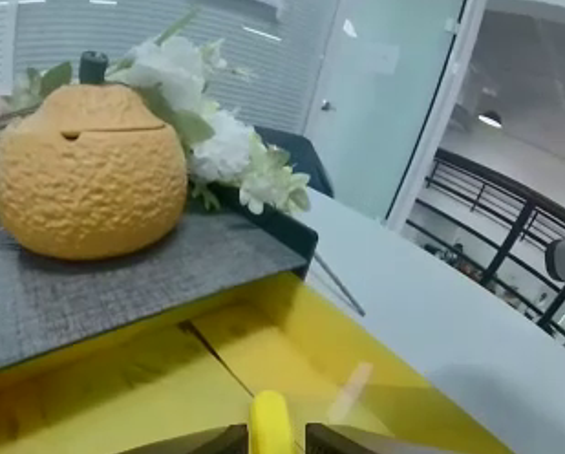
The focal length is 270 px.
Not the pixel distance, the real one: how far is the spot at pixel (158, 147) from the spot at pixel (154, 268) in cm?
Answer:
5.4
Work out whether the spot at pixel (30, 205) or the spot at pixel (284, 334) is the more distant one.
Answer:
spot at pixel (284, 334)
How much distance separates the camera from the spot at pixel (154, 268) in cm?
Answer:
12.0
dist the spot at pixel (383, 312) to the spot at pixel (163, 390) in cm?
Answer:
19.8
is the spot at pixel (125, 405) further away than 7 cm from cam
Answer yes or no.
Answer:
Yes
